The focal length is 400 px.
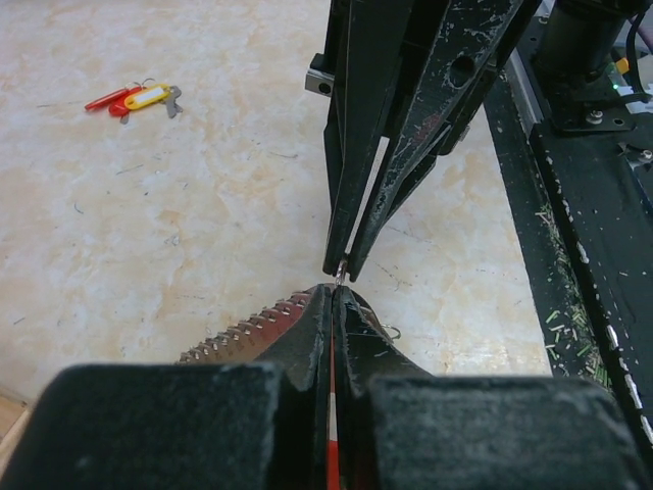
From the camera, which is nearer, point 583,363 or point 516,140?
point 583,363

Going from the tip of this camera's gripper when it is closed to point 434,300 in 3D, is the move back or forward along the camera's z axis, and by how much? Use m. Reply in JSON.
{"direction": "forward", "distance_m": 0.124}

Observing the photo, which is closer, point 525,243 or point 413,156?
point 413,156

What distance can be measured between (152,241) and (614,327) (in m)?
0.335

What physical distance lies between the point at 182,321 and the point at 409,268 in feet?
0.537

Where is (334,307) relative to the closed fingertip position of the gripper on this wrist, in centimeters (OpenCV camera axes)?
(0.0, 0.0, -2.7)

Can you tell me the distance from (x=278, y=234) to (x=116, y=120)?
0.234 m

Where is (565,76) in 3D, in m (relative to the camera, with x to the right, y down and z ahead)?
(0.227, -0.165, 0.383)

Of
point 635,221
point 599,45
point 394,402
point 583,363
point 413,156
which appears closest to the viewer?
point 394,402

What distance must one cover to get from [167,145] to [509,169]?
0.319m

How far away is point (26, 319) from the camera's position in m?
0.281

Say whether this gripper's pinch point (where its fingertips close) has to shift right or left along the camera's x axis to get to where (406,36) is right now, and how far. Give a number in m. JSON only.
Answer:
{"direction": "right", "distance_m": 0.025}

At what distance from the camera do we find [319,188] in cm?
33.7

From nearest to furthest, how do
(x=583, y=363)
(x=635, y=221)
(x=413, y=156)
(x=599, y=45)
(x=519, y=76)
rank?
(x=413, y=156)
(x=583, y=363)
(x=635, y=221)
(x=599, y=45)
(x=519, y=76)

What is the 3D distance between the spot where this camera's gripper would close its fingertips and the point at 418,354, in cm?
12.7

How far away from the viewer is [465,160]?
1.138ft

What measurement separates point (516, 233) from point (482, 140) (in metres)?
0.095

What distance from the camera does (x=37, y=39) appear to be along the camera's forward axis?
510 millimetres

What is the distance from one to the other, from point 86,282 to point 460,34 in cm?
29.8

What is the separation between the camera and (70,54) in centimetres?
48.5

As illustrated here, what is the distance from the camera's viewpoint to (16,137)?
0.398m

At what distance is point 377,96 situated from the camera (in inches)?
5.09

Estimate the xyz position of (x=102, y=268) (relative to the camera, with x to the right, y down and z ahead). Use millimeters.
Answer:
(-175, 18, 301)

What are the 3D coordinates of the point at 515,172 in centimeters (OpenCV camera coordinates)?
(16.6, -6.6, 35.7)

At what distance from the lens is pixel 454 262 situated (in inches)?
11.38

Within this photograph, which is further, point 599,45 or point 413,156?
point 599,45

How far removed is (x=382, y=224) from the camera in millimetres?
144
